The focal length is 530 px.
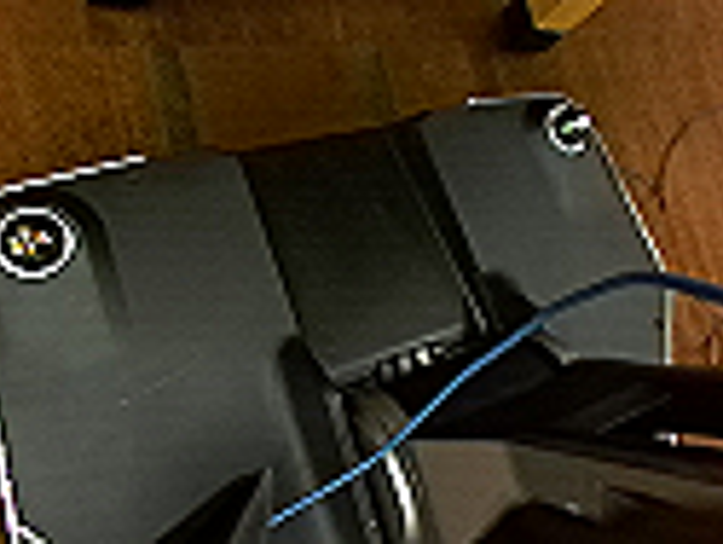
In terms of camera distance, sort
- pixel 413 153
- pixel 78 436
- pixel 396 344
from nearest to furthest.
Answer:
1. pixel 78 436
2. pixel 396 344
3. pixel 413 153

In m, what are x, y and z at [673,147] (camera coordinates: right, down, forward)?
(0.649, -0.259, 1.111)

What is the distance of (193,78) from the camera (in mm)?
745

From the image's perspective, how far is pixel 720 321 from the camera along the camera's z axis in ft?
3.534

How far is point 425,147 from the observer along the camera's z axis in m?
0.538

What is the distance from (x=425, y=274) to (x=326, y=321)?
0.113 metres

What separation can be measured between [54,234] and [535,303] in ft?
1.409

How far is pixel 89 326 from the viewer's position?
0.394m

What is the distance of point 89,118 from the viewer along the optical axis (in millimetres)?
681

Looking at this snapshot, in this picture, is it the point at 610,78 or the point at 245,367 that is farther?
the point at 610,78

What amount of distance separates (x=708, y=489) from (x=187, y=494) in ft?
1.091

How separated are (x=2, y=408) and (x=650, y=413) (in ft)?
1.371

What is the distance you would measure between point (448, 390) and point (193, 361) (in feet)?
0.681

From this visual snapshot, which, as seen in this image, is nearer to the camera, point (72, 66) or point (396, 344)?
point (396, 344)

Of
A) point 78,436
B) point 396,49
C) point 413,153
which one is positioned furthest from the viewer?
point 396,49

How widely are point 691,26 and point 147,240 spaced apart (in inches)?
52.02

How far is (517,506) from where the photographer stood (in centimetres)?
25.3

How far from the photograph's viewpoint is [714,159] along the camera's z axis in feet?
3.786

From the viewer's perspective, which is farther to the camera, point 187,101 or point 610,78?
point 610,78

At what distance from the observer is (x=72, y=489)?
0.367 metres

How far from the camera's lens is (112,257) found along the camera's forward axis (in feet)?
1.352

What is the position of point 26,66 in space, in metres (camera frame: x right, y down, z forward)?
(-0.431, -0.264, 0.662)

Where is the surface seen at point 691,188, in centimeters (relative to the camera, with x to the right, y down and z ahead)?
(68.3, -17.4, 111.0)
